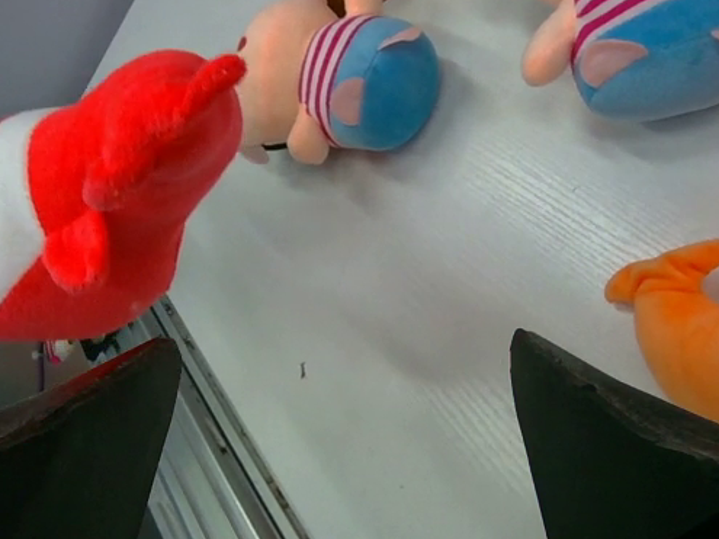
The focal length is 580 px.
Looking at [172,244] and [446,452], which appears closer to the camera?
[172,244]

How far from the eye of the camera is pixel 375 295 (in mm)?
402

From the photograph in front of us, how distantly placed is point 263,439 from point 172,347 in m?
0.31

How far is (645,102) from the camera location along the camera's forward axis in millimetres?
272

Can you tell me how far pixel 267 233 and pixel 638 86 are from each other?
1.006 feet

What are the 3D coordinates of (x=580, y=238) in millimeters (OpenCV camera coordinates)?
(125, -17, 323)

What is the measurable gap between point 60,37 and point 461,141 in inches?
24.49

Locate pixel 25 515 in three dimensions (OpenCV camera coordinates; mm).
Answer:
(-48, 35, 82)

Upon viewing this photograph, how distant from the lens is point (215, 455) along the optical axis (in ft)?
1.52

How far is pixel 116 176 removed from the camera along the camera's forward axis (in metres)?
0.16

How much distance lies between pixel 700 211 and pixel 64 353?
2.066ft

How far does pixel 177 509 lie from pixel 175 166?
397mm

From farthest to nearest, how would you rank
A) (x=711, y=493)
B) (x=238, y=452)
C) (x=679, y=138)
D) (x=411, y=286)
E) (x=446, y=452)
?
(x=238, y=452) > (x=411, y=286) > (x=446, y=452) > (x=679, y=138) > (x=711, y=493)

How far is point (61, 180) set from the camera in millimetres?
209

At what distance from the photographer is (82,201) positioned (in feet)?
0.68

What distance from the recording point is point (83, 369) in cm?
61.5

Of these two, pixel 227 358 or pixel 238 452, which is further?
pixel 227 358

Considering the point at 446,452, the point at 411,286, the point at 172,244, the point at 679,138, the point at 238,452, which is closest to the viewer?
the point at 172,244

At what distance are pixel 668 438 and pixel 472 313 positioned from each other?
277 mm

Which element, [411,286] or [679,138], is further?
[411,286]

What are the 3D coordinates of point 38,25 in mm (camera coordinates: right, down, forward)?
(-407, -309, 725)

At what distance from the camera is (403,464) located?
36.1 centimetres

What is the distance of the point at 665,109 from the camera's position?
0.901ft
